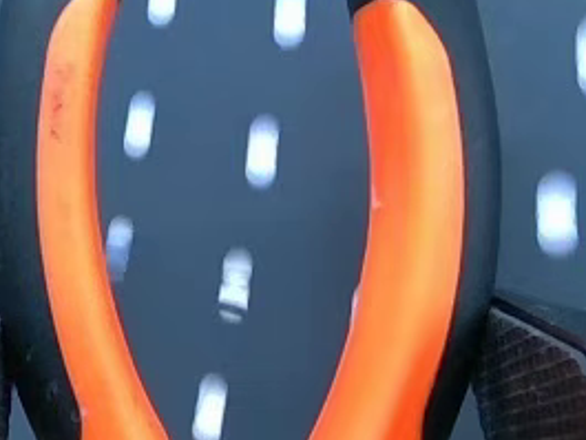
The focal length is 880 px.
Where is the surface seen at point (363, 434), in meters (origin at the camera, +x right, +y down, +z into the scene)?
(0.006, 0.020, 0.084)

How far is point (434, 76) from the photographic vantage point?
0.304 ft

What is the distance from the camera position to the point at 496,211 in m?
0.09

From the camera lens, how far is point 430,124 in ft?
0.30

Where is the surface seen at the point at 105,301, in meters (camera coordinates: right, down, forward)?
(-0.018, 0.008, 0.084)

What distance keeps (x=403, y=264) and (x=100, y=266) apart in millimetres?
30

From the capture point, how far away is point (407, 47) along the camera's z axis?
0.09m

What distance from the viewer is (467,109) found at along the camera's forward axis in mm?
93

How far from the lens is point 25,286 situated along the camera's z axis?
8.2 centimetres

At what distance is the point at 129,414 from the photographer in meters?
0.08

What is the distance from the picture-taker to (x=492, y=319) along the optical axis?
0.09m

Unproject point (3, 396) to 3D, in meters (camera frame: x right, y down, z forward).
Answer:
(-0.030, 0.018, 0.087)

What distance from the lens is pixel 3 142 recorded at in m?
0.08
